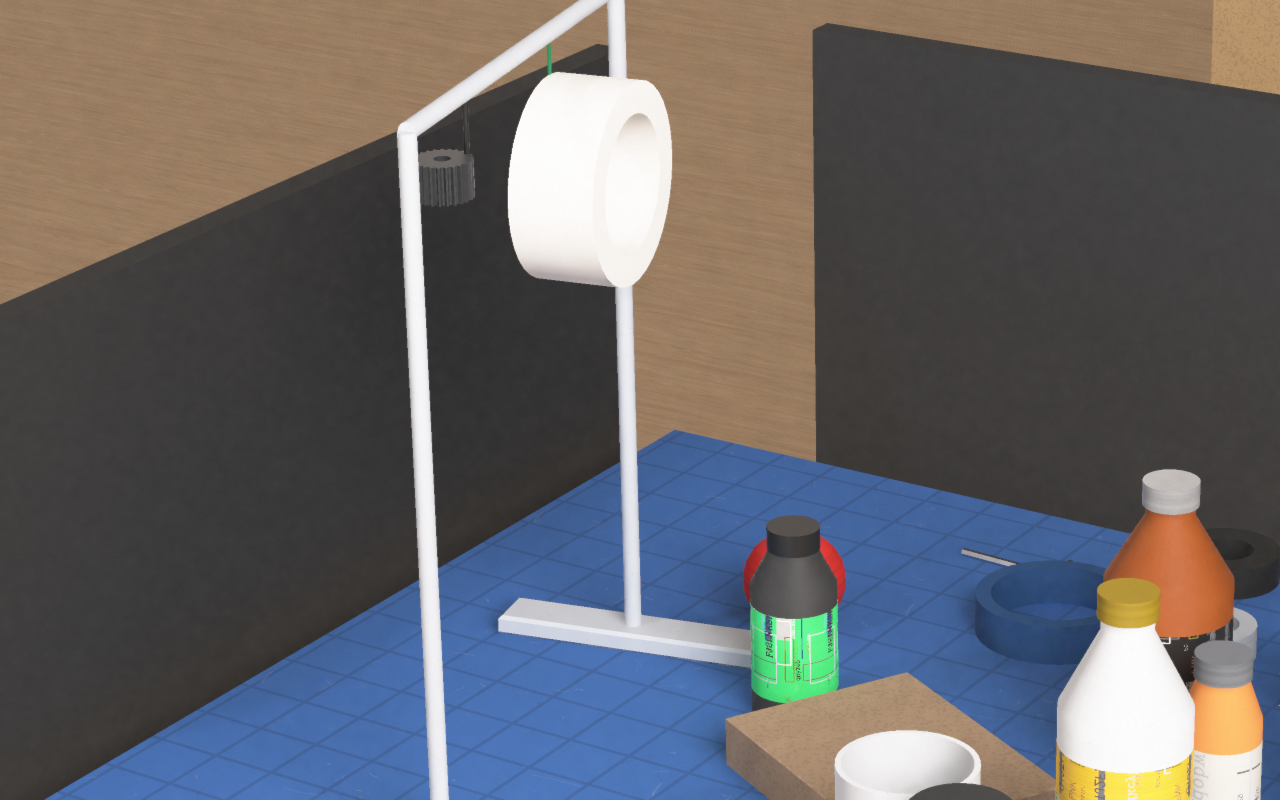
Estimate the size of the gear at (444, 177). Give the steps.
Real size ≈ 2.8 cm
Edges: (419, 179), (474, 176)
Size in the image = √((474 − 419)² + (179 − 176)²) = 55 px
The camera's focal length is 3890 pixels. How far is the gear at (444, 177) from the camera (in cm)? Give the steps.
Distance = focal length × real size ÷ size in the image = 3890 × 2.8 ÷ 55 = 198.0 cm
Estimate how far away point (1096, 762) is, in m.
1.859
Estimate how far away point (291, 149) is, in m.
6.292
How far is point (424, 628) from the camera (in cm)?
199.6
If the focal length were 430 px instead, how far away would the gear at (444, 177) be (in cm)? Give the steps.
Distance = focal length × real size ÷ size in the image = 430 × 2.8 ÷ 55 = 21.9 cm
